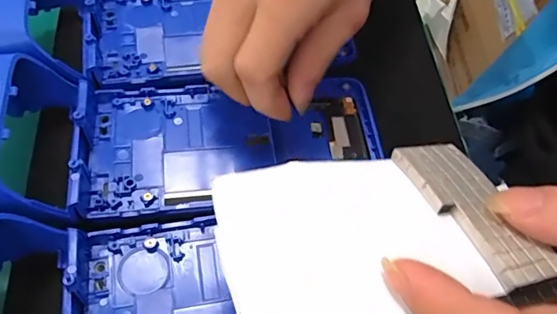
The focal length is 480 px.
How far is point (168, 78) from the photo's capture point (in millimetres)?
286

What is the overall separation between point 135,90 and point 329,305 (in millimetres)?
184

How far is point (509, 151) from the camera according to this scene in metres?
0.405

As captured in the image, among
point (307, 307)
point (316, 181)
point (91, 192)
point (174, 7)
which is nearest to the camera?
point (307, 307)

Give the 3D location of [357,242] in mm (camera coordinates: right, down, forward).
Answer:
(29, 31, 176)

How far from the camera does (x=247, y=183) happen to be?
7.30 inches

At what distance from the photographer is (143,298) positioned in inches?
8.70

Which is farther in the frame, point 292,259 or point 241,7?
point 241,7

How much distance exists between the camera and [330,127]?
28.1 centimetres

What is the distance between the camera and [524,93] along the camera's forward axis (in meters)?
0.380

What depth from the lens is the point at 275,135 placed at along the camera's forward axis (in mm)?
273

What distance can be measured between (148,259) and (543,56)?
322 mm

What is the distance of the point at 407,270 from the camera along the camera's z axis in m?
0.149

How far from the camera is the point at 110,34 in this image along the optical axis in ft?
1.003

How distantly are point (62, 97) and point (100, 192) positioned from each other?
6.8 cm

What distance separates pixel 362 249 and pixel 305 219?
0.078ft

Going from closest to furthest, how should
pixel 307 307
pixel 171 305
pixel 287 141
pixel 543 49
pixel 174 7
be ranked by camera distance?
pixel 307 307
pixel 171 305
pixel 287 141
pixel 174 7
pixel 543 49

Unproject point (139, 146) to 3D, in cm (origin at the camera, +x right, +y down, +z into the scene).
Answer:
(-7.8, -0.6, 26.4)

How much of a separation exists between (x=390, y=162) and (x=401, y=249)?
0.045m

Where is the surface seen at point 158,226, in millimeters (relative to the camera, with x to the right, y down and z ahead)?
(-60, 35, 237)

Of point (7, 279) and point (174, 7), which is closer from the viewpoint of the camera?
point (7, 279)

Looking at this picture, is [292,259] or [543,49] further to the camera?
[543,49]

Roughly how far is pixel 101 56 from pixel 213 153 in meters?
0.100
